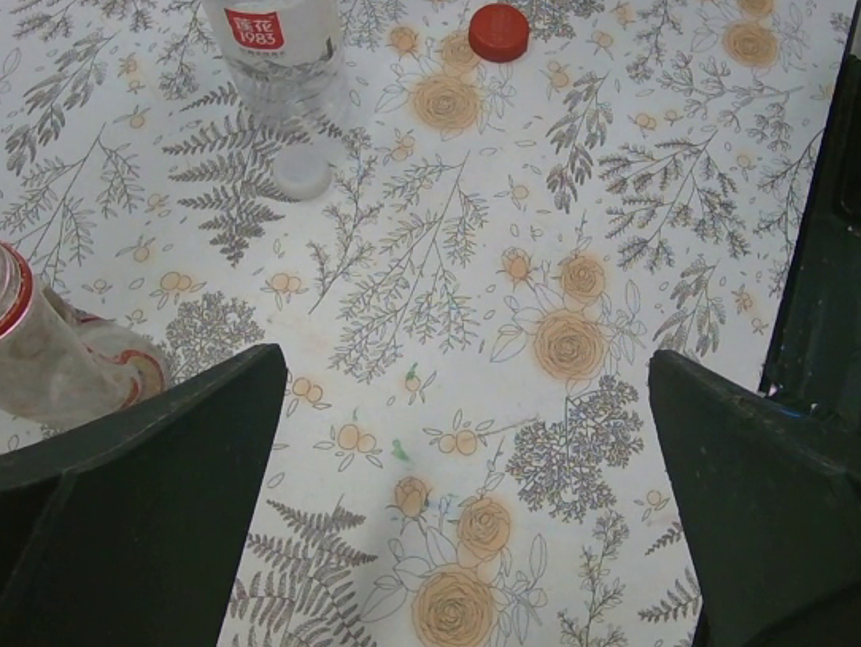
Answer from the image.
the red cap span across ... 38 mm
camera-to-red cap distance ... 406 mm
